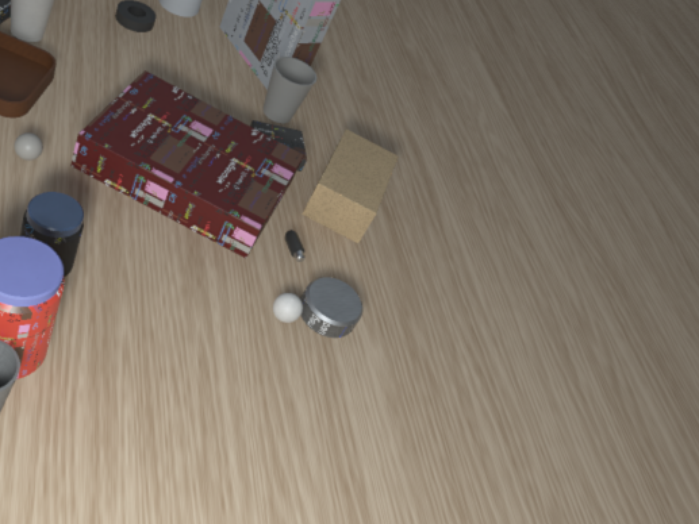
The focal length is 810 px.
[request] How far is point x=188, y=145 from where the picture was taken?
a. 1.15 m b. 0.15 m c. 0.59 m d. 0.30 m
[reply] a. 1.15 m
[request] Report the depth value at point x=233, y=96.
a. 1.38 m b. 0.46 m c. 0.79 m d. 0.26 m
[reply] a. 1.38 m
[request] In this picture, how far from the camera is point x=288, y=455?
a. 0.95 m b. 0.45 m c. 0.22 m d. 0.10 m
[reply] a. 0.95 m
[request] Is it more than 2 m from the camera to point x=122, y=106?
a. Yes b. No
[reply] b. No
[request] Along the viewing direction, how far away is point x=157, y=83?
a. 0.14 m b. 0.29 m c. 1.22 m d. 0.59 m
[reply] c. 1.22 m
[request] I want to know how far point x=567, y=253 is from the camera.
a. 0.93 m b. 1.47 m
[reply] b. 1.47 m
